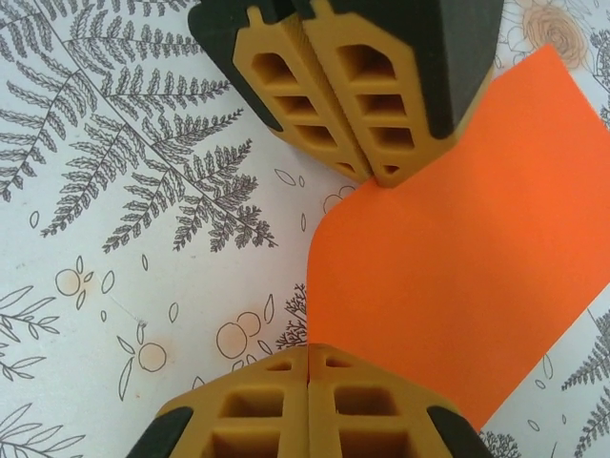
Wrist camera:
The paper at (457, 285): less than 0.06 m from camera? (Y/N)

N

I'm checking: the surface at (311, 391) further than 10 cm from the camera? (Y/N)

N

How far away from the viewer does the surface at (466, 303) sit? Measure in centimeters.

14.0 cm

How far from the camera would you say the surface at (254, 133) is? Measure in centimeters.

14.1 cm

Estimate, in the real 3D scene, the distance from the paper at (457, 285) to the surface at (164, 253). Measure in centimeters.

10.5 cm

